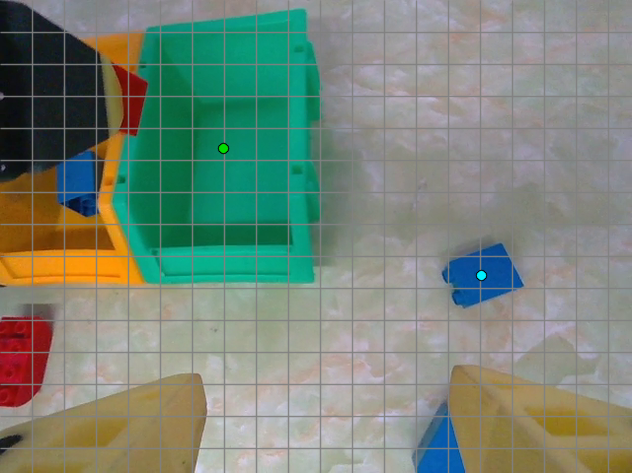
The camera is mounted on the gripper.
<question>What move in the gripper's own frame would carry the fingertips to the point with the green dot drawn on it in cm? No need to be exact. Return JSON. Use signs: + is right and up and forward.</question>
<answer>{"right_cm": -8, "up_cm": 0, "forward_cm": 26}</answer>
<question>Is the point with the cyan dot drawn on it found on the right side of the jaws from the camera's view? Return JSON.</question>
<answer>{"result": true}</answer>
